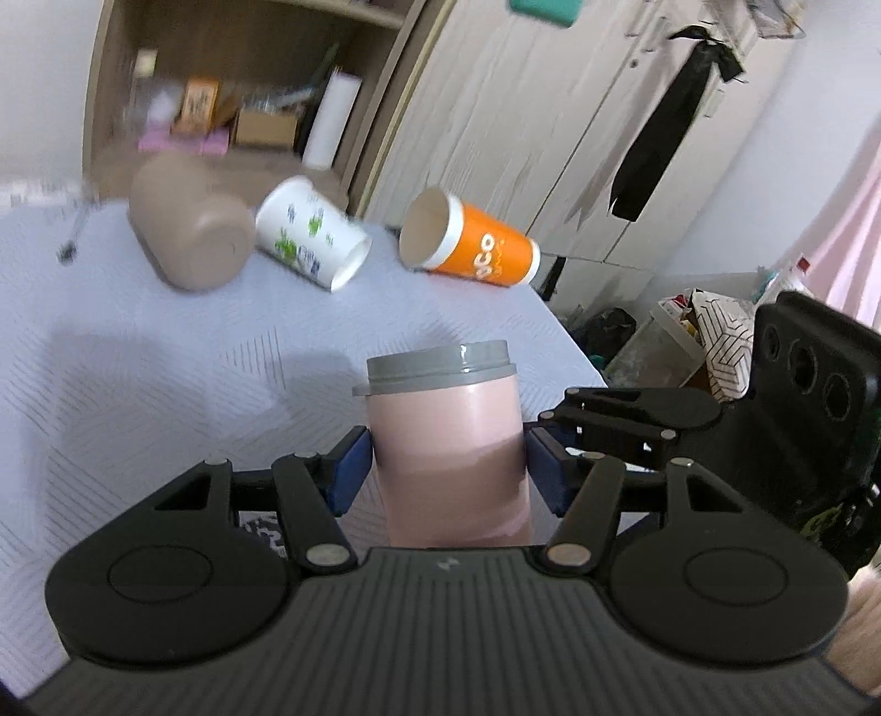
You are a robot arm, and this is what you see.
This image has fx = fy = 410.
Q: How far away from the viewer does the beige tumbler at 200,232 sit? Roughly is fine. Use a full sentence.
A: From where the picture was taken, the beige tumbler at 200,232 is about 22 centimetres away.
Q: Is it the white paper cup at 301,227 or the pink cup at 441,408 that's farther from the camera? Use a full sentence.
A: Looking at the white paper cup at 301,227 and the pink cup at 441,408, the one further back is the white paper cup.
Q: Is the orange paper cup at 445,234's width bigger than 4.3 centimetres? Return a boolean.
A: true
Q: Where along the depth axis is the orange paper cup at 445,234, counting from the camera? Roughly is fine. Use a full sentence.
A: From where the picture was taken, the orange paper cup at 445,234 is about 36 centimetres away.
